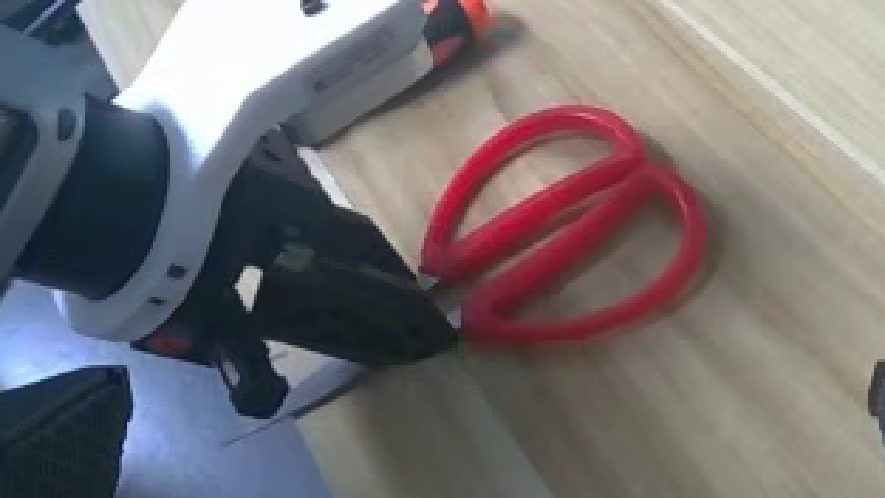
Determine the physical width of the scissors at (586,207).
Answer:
7.7 cm.
